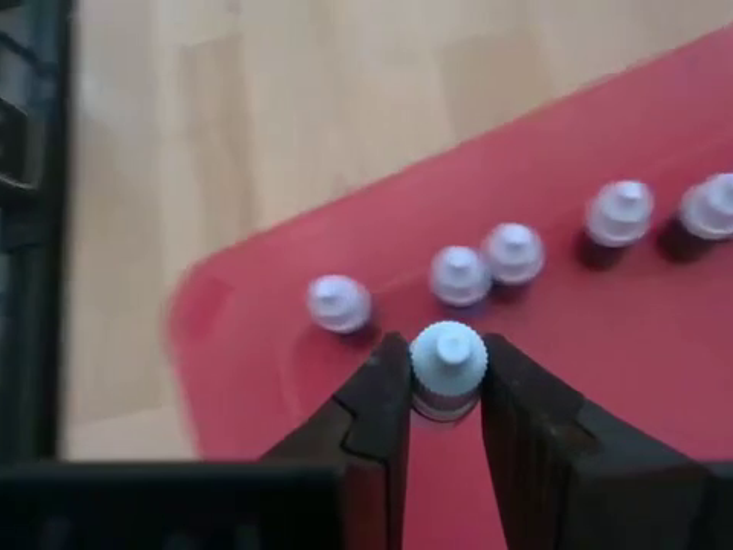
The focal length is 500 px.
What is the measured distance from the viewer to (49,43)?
0.28 m

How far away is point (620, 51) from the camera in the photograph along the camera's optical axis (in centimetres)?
20.9

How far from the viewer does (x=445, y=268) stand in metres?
0.15

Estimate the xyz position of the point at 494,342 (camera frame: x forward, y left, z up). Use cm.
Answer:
(9.4, -2.5, -1.3)

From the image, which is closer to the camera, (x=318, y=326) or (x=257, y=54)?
(x=318, y=326)

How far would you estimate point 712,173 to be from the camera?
0.602 feet

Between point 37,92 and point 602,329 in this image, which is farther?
point 37,92

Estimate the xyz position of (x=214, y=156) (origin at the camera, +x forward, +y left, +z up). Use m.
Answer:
(0.239, 0.071, 0.056)

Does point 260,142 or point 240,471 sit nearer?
point 240,471

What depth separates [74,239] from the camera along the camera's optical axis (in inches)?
9.54

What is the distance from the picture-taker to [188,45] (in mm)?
264

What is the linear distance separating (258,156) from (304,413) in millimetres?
118

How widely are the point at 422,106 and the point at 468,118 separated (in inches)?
0.86

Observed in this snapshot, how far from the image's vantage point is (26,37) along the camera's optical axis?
284 millimetres

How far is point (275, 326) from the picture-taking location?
199 mm

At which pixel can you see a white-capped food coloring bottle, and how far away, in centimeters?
(449, 367), 8.7 centimeters

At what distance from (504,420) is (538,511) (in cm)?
1.6

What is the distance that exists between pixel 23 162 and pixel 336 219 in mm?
171
